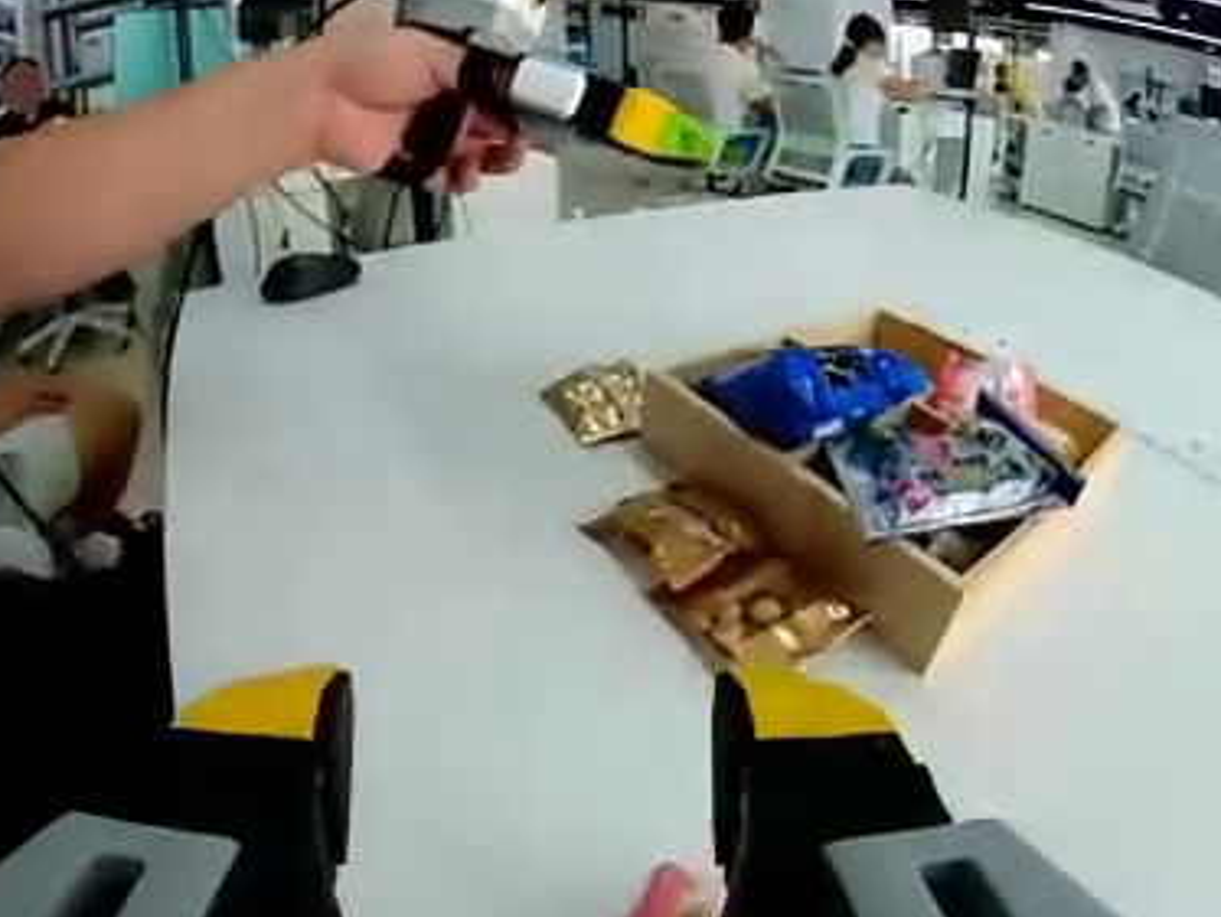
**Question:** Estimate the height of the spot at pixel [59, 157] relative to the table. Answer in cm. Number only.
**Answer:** 18.6

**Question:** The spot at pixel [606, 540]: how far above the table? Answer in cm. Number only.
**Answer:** 0.0

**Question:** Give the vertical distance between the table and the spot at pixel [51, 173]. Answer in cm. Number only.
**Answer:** 17.9

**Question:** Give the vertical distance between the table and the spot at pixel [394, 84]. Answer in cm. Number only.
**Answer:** 19.5

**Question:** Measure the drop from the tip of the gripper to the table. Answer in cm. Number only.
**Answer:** 9.9

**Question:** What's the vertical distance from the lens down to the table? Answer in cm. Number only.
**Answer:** 20.4

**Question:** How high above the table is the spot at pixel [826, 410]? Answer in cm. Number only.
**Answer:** 6.7

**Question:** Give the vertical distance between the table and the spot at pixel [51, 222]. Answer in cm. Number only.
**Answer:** 15.4

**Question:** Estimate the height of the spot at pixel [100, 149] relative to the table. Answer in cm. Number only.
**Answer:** 18.5

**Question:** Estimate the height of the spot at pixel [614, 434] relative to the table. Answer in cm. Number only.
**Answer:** 0.0

